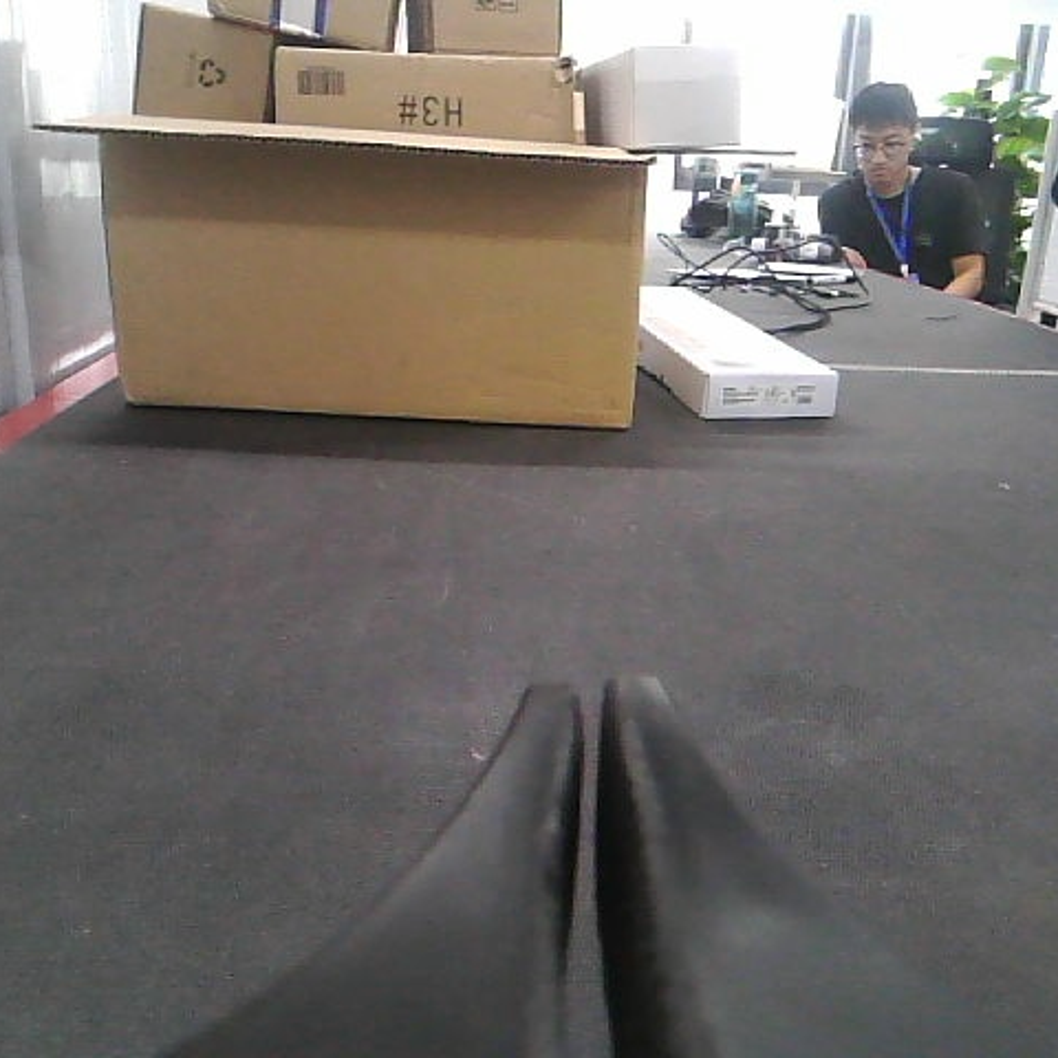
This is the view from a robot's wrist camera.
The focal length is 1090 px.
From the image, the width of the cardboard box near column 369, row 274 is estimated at 9.8 inches.
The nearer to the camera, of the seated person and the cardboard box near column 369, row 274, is the cardboard box.
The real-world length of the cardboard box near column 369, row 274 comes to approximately 17.5 inches.
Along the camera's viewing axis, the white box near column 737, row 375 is 41.3 inches out.
